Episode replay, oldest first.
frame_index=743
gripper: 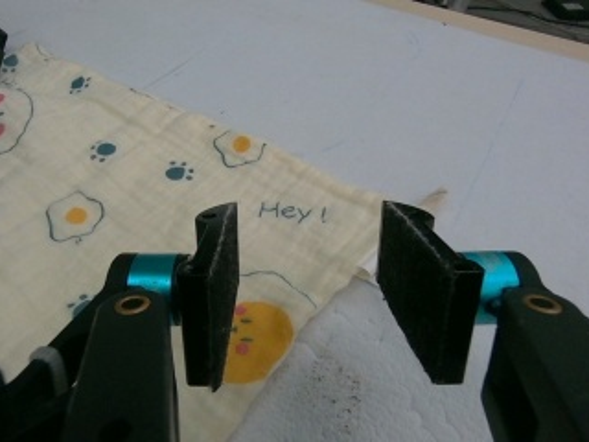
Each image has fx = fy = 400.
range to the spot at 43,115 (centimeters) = 24
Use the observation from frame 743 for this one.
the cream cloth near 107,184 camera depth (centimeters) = 20
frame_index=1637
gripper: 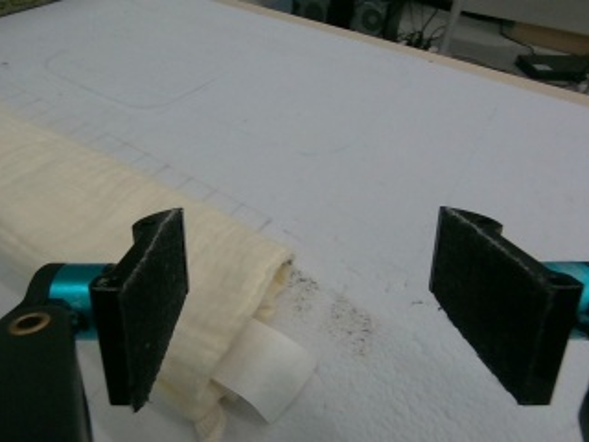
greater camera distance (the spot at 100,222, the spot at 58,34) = spot at 58,34
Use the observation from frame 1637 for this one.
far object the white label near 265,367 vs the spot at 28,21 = spot at 28,21
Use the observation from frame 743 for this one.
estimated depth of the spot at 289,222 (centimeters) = 19
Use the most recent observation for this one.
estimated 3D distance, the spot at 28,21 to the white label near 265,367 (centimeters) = 45
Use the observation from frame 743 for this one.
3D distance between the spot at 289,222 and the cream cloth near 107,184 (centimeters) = 10
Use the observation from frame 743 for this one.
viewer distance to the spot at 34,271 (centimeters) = 17
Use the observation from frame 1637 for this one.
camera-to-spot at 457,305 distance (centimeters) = 9
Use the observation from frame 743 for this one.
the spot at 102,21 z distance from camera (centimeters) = 32
